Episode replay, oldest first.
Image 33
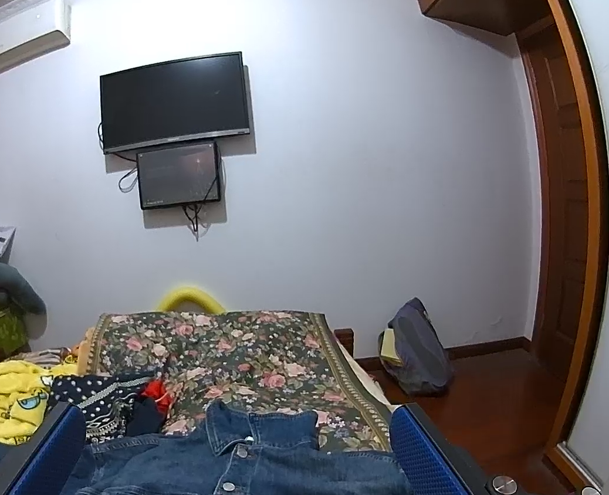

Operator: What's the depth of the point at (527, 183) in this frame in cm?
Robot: 197
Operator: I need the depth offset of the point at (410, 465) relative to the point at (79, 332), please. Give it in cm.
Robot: -158
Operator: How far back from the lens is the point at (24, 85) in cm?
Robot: 149
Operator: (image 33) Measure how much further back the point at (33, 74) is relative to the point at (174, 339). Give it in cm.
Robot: 54
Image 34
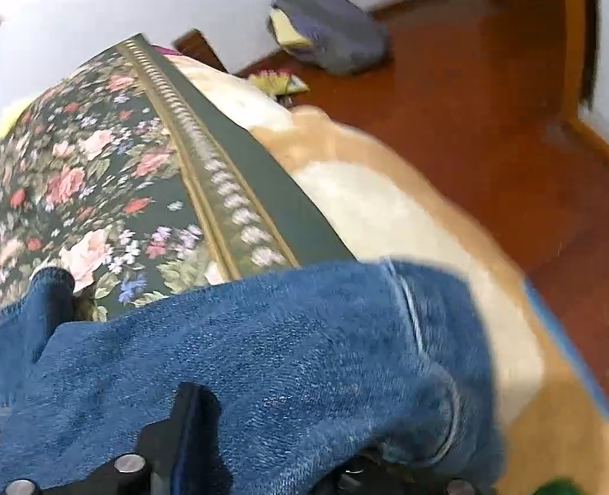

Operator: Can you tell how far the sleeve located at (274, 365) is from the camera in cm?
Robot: 10
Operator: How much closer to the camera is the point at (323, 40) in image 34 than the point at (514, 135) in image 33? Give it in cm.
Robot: 80
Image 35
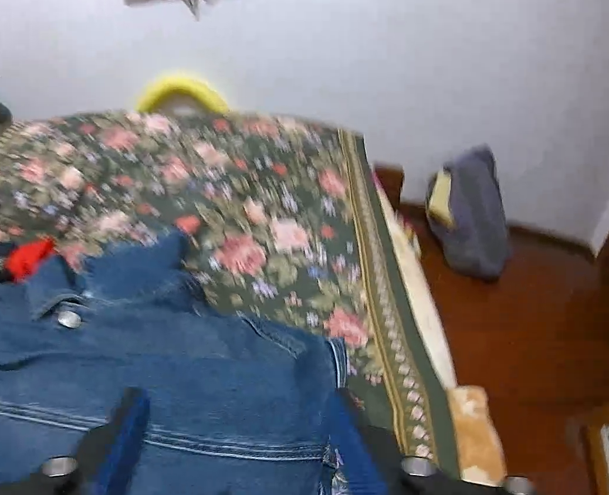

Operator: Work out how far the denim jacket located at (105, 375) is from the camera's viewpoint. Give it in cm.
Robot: 24
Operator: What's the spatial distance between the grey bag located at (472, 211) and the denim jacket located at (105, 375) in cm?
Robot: 130
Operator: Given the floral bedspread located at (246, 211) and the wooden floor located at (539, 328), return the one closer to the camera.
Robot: floral bedspread
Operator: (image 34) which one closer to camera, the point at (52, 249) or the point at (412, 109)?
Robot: point at (52, 249)
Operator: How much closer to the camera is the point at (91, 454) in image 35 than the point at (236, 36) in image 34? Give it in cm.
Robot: 119
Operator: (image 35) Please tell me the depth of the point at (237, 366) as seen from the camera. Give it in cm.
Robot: 26
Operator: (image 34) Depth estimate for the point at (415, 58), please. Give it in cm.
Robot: 117
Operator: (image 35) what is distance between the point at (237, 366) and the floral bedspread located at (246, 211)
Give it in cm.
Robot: 27
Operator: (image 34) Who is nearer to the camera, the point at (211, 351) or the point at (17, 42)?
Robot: point at (211, 351)
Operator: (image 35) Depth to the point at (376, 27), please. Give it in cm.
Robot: 110
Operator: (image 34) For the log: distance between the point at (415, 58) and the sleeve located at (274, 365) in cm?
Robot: 137
